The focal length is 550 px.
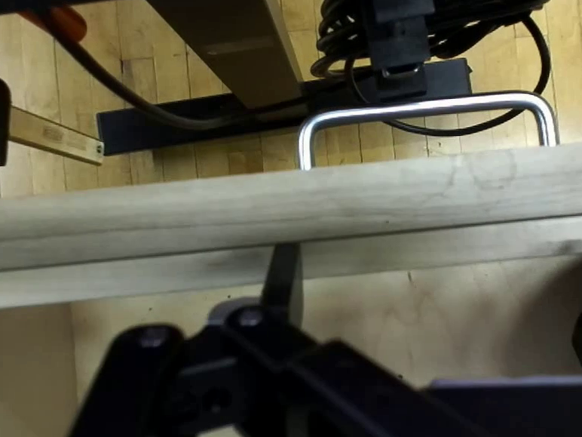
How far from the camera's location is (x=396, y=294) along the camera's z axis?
25.9 centimetres

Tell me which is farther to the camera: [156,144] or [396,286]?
[156,144]

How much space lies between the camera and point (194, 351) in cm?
11.5

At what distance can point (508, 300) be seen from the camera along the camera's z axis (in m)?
0.25

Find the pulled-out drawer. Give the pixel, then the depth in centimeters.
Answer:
(385, 204), 15.3 centimeters

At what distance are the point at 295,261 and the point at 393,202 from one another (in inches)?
1.28

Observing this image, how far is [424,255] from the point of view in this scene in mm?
167

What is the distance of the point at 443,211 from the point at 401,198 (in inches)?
0.49

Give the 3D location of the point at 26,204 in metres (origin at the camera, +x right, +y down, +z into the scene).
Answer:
(-0.074, -0.004, 0.164)

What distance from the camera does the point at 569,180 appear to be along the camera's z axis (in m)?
0.15

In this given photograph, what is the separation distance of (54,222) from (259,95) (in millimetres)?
585

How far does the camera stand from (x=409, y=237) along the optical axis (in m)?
0.17

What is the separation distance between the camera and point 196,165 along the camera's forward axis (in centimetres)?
97.9

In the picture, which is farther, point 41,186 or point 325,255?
point 41,186

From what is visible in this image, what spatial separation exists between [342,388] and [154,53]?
0.99 m

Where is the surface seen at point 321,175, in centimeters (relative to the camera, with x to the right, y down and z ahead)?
(0.9, -1.2, 15.4)

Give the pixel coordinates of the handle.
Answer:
(427, 112)

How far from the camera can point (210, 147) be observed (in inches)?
38.43

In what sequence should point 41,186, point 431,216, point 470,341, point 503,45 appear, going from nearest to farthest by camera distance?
point 431,216, point 470,341, point 503,45, point 41,186
